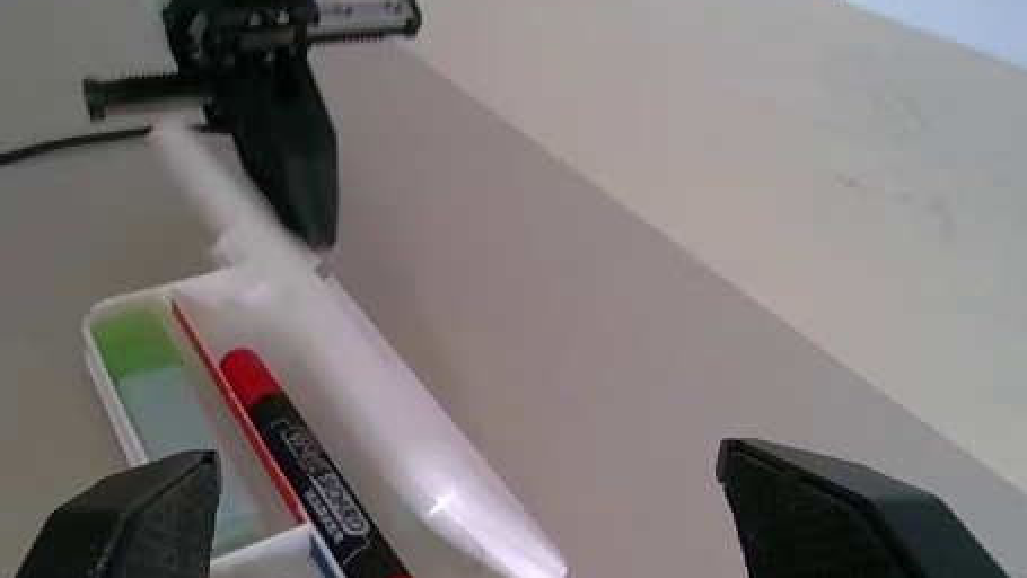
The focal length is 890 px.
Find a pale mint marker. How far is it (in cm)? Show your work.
Position in the image: (161, 405)
Opposite edges: (145, 446), (205, 416)
Apparent size = √((205 - 145)² + (446 - 416)²) = 67 px
Real size ≈ 2.3 cm
Distance = focal length · real size / apparent size = 890 · 2.3 / 67 = 30.6 cm
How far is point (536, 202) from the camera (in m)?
0.46
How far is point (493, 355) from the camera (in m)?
0.37
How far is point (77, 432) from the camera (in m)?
0.33
